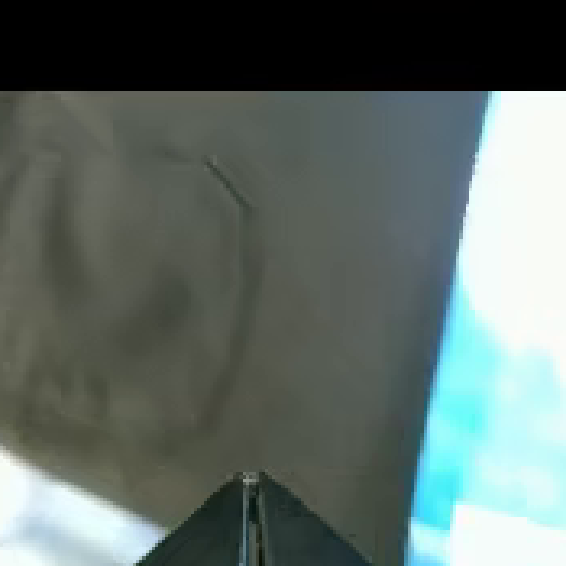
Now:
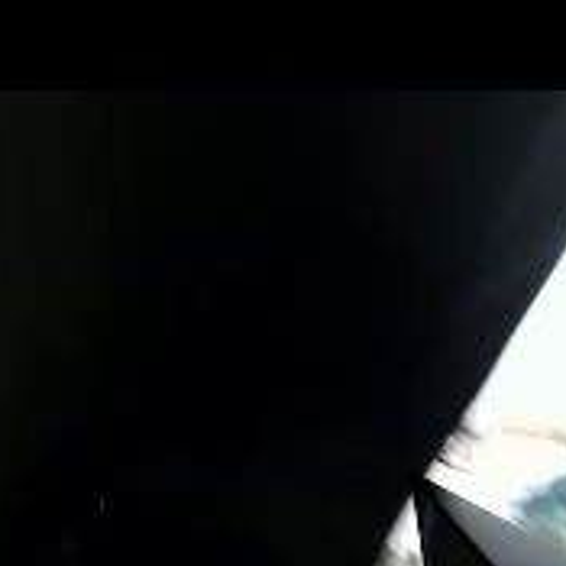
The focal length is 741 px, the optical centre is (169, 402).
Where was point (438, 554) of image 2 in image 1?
on the gripper
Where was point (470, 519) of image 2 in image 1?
on the gripper
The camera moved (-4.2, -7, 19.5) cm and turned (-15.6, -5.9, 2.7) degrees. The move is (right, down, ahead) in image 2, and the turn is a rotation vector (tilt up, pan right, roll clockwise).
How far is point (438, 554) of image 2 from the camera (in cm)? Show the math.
Match in image 1: it moves with the camera, so can't triangulate
Depth ≈ 14.7 cm
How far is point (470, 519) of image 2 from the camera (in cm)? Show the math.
Match in image 1: it moves with the camera, so can't triangulate
Depth ≈ 13.8 cm
